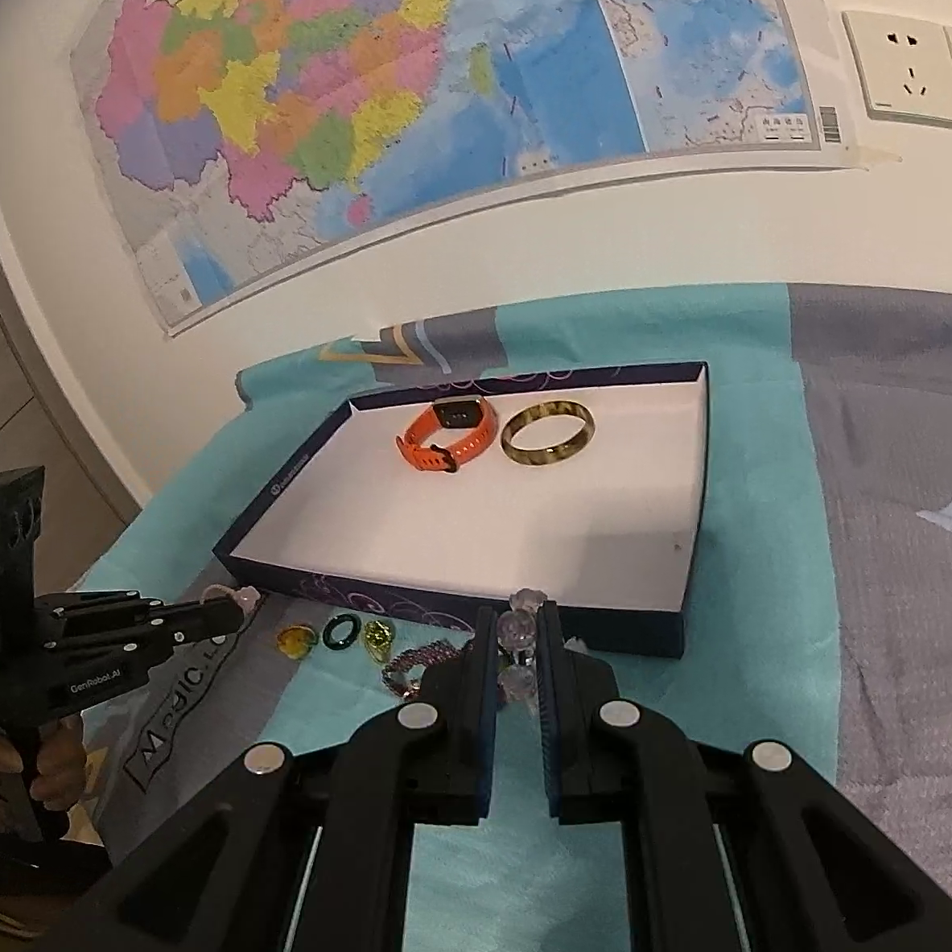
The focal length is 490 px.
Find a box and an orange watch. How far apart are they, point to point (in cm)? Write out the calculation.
Box: pixel (347, 525), depth ~ 31.8 cm
Orange watch: pixel (454, 413), depth ~ 35.8 cm
Offset across the image ~ 10.6 cm
Depth offset = 35.8 - 31.8 = 4.0 cm
Straight-line distance = sqrt(offset across the image**2 + depth offset**2) = sqrt(10.6**2 + 4.0**2) = 11.3 cm
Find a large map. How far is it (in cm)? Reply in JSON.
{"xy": [307, 96], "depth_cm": 33.0}
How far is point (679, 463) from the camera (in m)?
0.267
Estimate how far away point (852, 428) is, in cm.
23.8
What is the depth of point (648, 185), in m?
0.314
